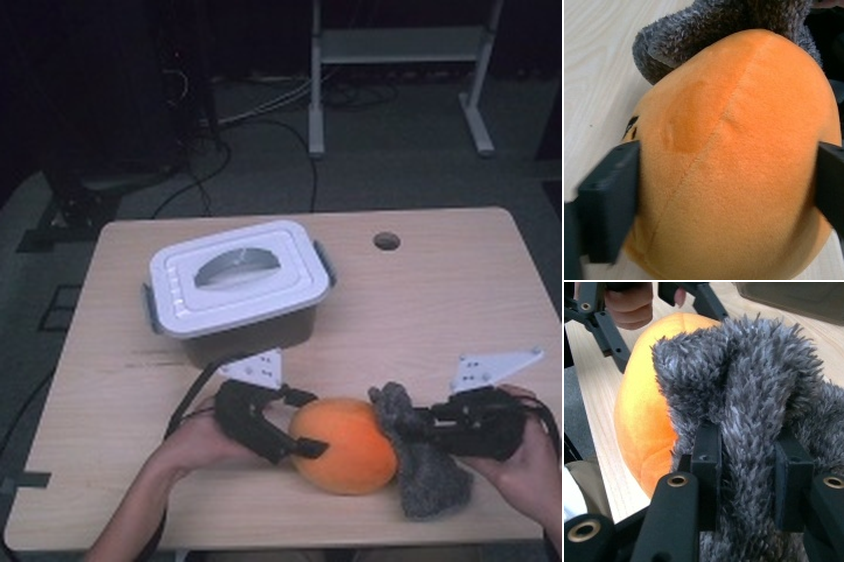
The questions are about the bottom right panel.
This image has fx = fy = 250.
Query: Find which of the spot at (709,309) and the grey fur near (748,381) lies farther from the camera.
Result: The spot at (709,309) is further away.
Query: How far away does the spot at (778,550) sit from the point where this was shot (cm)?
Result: 8.1 cm, roughly.
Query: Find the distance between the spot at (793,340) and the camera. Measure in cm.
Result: Roughly 7.9 cm.
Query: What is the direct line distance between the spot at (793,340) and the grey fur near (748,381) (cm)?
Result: Just about 2.0 cm.
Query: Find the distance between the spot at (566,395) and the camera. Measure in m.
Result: Around 1.495 m.
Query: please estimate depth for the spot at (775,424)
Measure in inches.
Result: 3.1 in, roughly.
